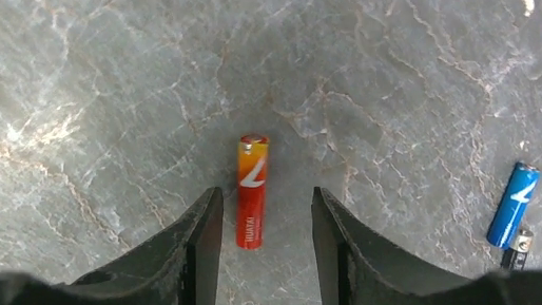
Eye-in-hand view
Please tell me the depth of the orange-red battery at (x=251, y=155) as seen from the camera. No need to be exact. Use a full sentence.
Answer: From the lens, the orange-red battery at (x=251, y=155) is about 14 centimeters away.
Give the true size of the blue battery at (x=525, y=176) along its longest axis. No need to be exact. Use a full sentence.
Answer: In real life, the blue battery at (x=525, y=176) is about 4 centimeters long.
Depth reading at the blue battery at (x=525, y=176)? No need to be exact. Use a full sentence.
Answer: Measured from the camera, the blue battery at (x=525, y=176) is 19 centimeters away.
